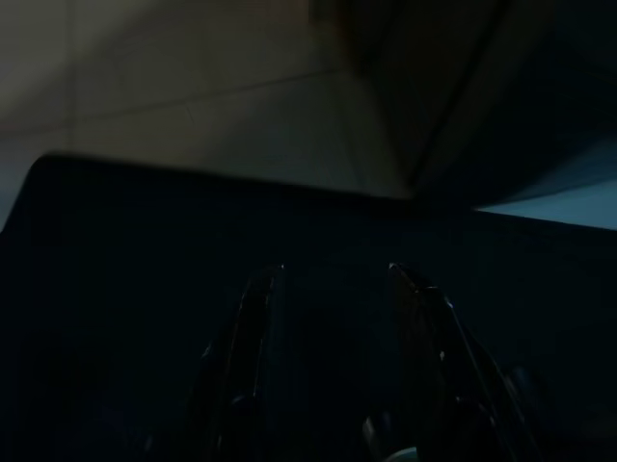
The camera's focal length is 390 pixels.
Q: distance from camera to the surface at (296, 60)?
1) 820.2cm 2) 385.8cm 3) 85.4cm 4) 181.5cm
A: 3) 85.4cm
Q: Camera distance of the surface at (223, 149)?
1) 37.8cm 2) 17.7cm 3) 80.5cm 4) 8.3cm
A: 3) 80.5cm
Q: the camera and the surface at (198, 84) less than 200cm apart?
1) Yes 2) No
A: 1) Yes
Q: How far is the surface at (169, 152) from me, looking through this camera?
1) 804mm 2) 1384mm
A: 1) 804mm
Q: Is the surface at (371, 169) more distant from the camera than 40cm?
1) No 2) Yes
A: 2) Yes
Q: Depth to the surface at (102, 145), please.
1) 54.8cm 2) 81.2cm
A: 2) 81.2cm
